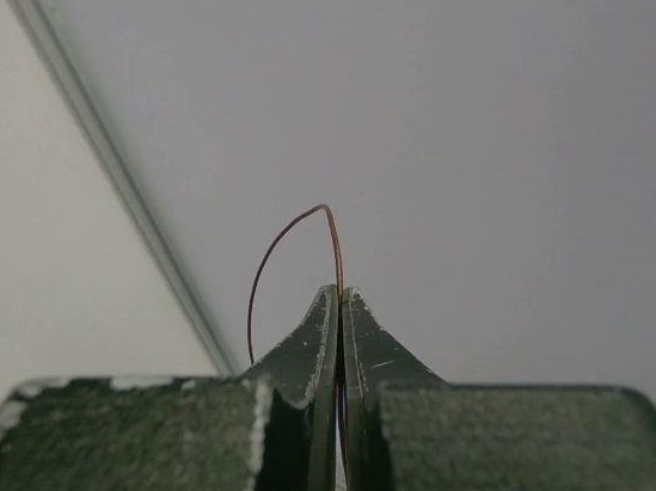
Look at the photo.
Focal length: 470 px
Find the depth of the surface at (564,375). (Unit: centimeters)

Roughly 45.9 centimeters.

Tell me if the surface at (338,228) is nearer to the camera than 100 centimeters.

Yes.

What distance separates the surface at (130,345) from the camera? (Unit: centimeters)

Roughly 70.8 centimeters.

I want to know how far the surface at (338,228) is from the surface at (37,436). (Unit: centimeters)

Roughly 48.5 centimeters.

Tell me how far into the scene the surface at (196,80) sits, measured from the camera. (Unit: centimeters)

Roughly 50.9 centimeters.

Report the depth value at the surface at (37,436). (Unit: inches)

Roughly 1.3 inches.

